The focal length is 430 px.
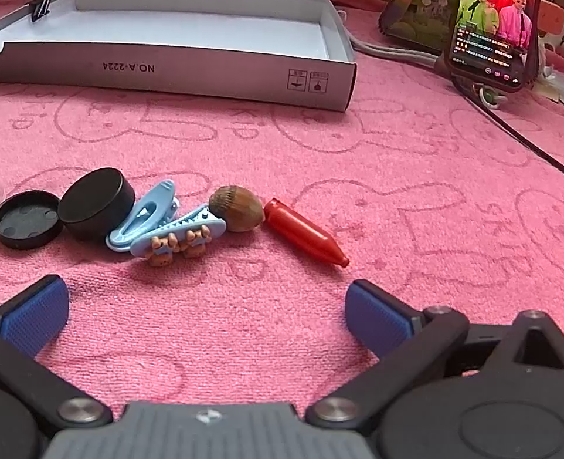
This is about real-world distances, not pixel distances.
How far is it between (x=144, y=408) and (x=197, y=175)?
6.75 inches

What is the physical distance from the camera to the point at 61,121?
24.0cm

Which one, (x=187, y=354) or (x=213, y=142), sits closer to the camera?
(x=187, y=354)

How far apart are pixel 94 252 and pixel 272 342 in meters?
0.082

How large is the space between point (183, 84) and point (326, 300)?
18.4cm

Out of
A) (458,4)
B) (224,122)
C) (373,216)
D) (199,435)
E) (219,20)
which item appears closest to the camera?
(199,435)

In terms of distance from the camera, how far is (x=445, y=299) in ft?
0.576

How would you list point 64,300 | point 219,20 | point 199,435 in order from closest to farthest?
point 199,435 < point 64,300 < point 219,20

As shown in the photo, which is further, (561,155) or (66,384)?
(561,155)

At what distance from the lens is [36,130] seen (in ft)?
0.751

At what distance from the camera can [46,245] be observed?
168 mm

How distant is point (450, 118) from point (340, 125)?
100 millimetres

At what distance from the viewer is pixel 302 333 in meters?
0.156

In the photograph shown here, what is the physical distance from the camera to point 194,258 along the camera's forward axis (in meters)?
0.176

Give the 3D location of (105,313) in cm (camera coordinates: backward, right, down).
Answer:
(-14.9, -6.3, 3.2)

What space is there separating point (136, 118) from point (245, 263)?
135 millimetres

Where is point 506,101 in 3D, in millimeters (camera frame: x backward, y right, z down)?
(-357, 214, -109)

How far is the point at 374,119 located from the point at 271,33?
0.600 feet

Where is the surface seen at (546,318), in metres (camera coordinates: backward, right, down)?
(-0.086, 0.061, 0.022)

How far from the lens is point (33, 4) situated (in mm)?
346

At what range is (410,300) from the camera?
0.173 m

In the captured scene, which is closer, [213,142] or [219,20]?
[213,142]

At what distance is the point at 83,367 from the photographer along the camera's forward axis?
0.432 feet
